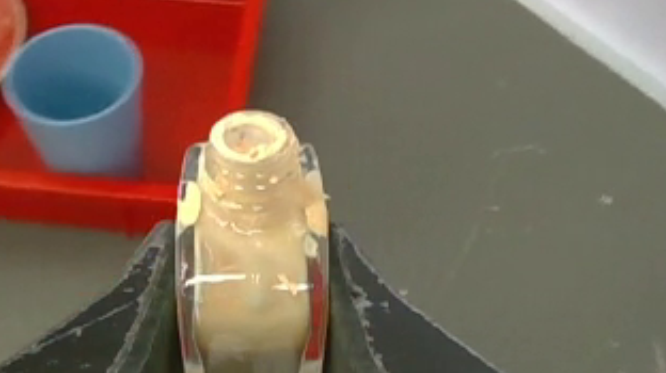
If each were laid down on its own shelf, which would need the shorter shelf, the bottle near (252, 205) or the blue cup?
The bottle.
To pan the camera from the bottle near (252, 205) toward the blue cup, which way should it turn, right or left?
Left.
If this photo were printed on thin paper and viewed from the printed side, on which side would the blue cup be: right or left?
Left.
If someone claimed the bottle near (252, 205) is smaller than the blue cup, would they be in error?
No.
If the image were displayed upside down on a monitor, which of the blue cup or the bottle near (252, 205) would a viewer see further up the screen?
The bottle.
